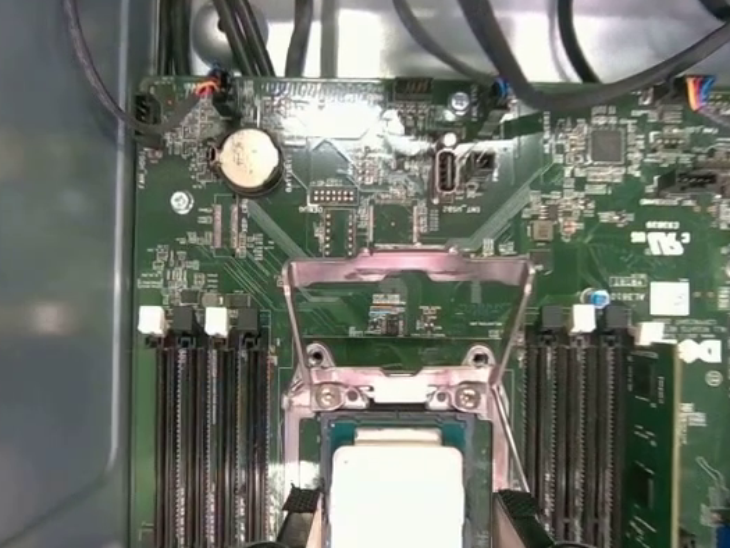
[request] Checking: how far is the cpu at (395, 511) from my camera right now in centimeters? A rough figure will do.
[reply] 18
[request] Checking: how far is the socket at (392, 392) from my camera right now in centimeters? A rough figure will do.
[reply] 18
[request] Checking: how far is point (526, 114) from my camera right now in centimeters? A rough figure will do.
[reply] 19
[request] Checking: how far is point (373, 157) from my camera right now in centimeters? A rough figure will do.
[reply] 19
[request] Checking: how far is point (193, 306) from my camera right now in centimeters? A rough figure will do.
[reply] 19
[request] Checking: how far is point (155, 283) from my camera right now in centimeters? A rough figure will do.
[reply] 19
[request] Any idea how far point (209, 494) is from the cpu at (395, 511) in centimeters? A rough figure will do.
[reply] 6
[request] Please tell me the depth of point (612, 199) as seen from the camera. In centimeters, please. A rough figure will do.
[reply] 19
